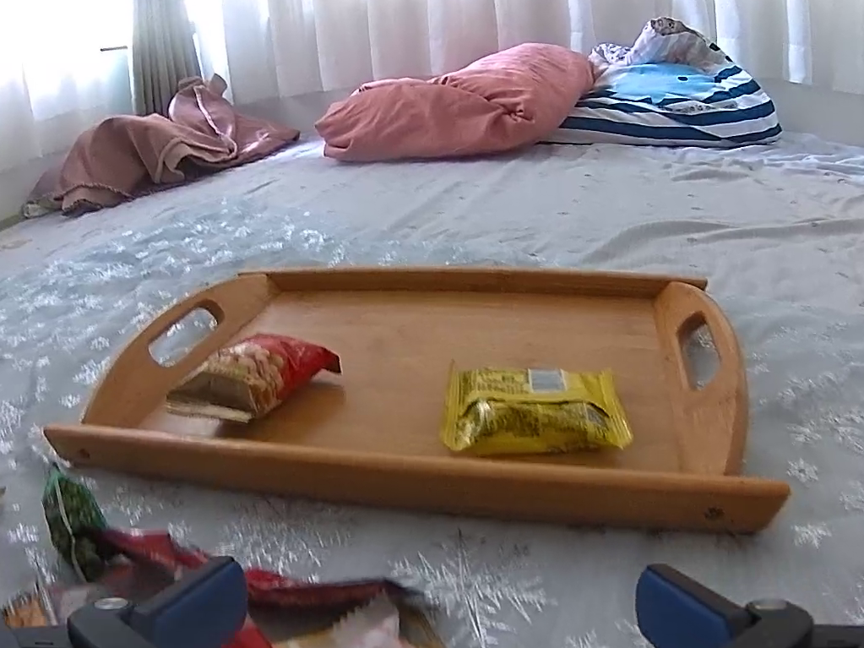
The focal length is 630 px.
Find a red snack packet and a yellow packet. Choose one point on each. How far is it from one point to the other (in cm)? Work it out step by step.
Red snack packet: at (256, 378), depth ~ 31.4 cm
Yellow packet: at (535, 411), depth ~ 28.7 cm
Difference across the image ~ 13.9 cm
Depth difference = 31.4 - 28.7 = 2.7 cm
Straight-line distance = sqrt(difference across the image**2 + depth difference**2) = sqrt(13.9**2 + 2.7**2) = 14.2 cm
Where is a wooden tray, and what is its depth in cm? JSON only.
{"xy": [416, 477], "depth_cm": 26.2}
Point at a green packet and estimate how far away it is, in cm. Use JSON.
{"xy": [72, 521], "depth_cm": 23.1}
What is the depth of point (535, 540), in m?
0.253
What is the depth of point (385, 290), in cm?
48.7
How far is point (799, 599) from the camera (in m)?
0.205
